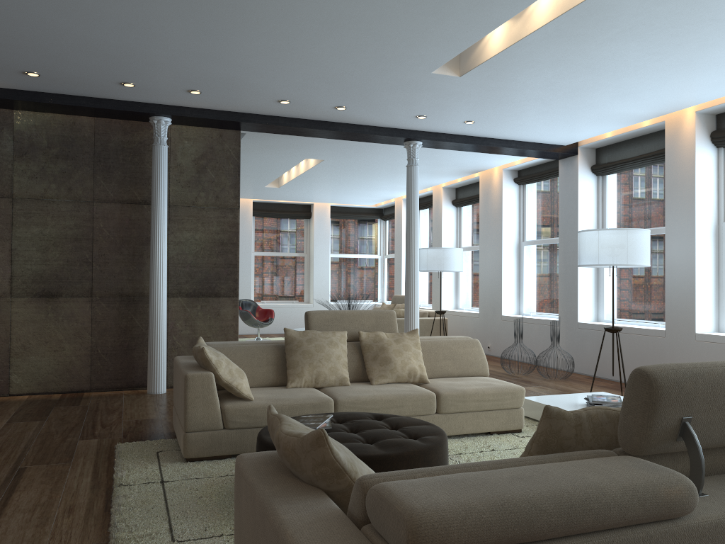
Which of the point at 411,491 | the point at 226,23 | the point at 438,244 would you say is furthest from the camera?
the point at 438,244

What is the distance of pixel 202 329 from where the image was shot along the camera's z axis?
7005 mm

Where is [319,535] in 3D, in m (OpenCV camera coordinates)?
(-0.10, 0.61, 1.45)

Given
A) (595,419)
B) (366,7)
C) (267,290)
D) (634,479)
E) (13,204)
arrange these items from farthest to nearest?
(267,290) > (13,204) > (366,7) > (595,419) > (634,479)

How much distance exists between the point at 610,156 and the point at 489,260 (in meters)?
2.77

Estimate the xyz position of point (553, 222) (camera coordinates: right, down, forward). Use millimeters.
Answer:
(2849, -745, 9376)

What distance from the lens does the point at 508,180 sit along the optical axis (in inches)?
395

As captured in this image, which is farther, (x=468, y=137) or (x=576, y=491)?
(x=468, y=137)

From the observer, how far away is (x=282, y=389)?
4.58 metres

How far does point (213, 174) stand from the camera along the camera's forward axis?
23.2 feet

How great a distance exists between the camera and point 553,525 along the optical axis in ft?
4.61

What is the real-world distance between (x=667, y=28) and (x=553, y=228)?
507cm

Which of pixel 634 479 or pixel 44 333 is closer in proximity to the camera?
pixel 634 479

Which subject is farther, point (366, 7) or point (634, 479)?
point (366, 7)

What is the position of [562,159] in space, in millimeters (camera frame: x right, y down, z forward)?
(2746, -1551, 8621)

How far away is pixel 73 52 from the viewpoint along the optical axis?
503 centimetres

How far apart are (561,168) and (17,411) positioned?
23.2 feet

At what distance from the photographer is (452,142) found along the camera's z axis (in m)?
7.66

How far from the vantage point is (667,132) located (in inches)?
274

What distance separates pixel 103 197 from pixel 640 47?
5303 mm

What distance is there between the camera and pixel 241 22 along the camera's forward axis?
4.41 metres

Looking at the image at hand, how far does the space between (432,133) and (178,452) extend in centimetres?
487

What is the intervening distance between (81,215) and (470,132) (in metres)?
4.51
